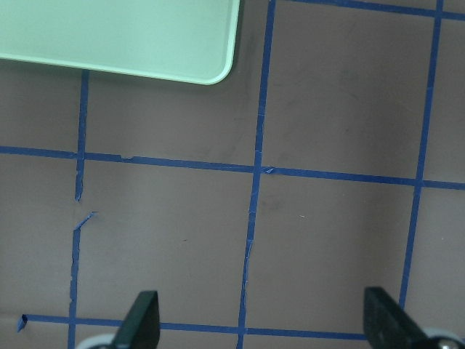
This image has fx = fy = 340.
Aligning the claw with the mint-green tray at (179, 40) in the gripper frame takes 3.4 inches left and 8.2 inches up.
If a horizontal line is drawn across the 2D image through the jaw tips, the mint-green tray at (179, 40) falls above it.
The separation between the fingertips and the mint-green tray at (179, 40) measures 15.2 inches.
